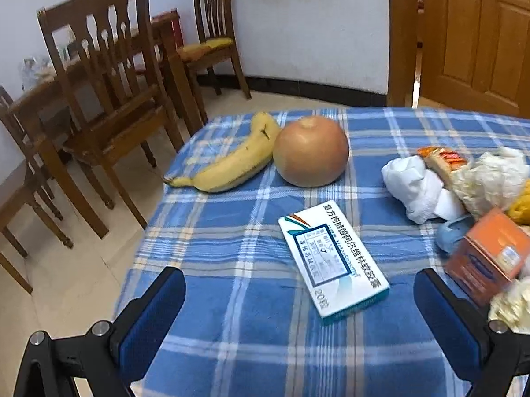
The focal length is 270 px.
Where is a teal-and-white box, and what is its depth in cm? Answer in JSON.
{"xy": [342, 278], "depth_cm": 17.0}
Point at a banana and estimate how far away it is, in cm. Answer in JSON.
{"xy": [251, 156], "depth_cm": 26.6}
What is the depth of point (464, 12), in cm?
103.6
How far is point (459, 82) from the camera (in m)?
1.318
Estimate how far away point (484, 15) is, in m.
0.959
